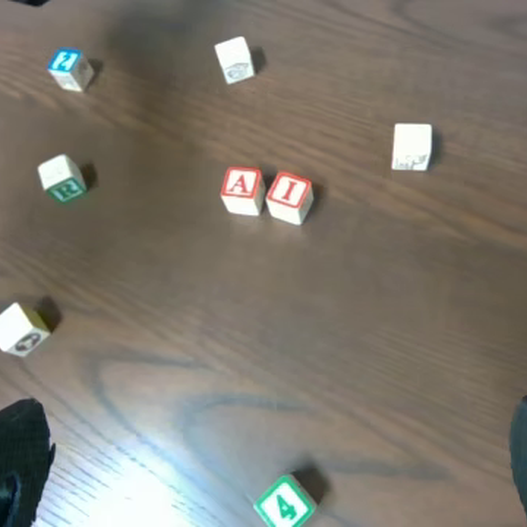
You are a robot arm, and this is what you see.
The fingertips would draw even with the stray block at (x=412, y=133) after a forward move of 344 mm.
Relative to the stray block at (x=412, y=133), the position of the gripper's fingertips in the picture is lower.
